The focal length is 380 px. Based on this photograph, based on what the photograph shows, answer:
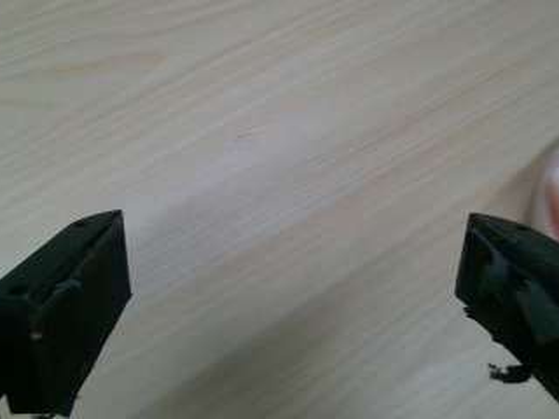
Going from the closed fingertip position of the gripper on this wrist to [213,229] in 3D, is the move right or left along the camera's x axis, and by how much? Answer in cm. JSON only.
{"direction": "left", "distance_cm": 2.9}

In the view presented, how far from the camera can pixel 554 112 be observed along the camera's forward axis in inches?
7.62

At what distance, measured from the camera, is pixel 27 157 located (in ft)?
0.494

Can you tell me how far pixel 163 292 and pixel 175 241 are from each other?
2.0 cm

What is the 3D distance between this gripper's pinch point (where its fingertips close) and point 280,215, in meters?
0.040

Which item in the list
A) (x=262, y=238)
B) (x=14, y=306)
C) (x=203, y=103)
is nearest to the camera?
(x=14, y=306)

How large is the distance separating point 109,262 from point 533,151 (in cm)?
19.0

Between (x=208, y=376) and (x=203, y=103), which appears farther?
(x=203, y=103)

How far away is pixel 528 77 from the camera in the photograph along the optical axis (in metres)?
0.201

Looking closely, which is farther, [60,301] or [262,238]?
[262,238]

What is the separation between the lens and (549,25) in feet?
0.722

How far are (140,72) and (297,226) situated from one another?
10.3 centimetres

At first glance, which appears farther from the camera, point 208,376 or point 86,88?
point 86,88

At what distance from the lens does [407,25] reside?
206 mm

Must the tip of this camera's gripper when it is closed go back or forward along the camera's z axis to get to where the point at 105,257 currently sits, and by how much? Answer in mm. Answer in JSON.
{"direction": "back", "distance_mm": 34}

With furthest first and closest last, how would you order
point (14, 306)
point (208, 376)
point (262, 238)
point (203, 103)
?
point (203, 103) → point (262, 238) → point (208, 376) → point (14, 306)

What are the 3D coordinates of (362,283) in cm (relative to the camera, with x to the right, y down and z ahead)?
(3.1, 2.8, 14.6)

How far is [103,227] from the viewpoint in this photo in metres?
0.082

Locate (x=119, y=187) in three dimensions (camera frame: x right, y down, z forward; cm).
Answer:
(-6.5, -0.9, 15.0)

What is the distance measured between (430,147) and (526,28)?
0.107 meters

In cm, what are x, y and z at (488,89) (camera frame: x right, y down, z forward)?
(10.4, -6.0, 19.5)

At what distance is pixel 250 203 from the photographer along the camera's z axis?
6.07 inches

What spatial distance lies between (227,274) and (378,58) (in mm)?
133

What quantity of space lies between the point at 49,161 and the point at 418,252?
0.508ft

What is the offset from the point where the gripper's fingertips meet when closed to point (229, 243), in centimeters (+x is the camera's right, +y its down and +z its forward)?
(-2.3, 0.6, 3.3)

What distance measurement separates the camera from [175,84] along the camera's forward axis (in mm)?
173

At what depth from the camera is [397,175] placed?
0.168 m
